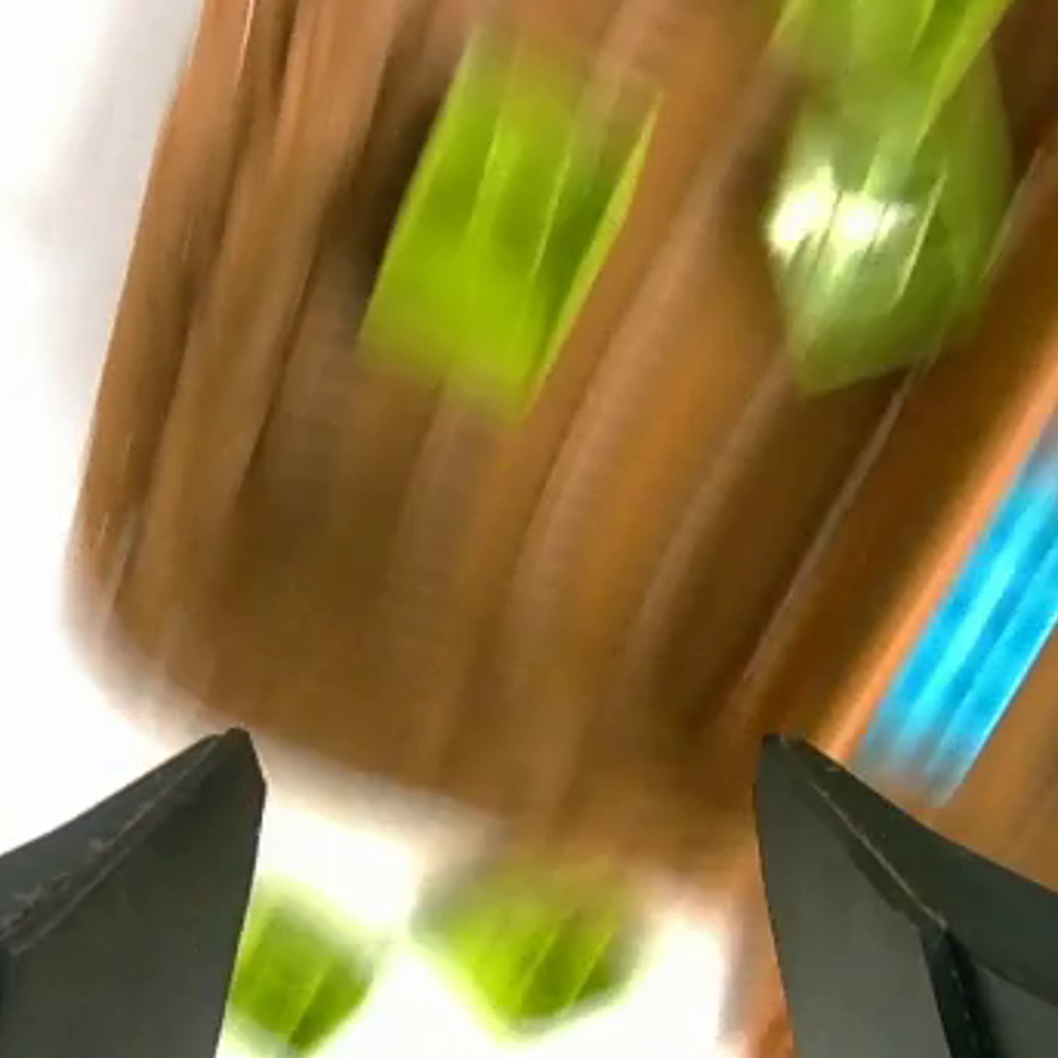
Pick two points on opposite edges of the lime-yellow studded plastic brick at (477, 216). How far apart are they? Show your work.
Physical size ≈ 3.3 cm
Opposite edges: (411, 188), (598, 269)
Size in the image = √((598 - 411)² + (269 - 188)²) = 204 px
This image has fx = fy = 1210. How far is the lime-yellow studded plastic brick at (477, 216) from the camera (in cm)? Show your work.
Distance = focal length · physical size / size in the image = 1210 · 3.3 / 204 = 19.6 cm
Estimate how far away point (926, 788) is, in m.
0.259
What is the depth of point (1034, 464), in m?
0.214
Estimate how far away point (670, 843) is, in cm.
20.8
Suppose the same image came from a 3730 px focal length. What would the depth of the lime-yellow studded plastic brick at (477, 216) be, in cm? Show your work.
Distance = focal length · physical size / size in the image = 3730 · 3.3 / 204 = 60.3 cm
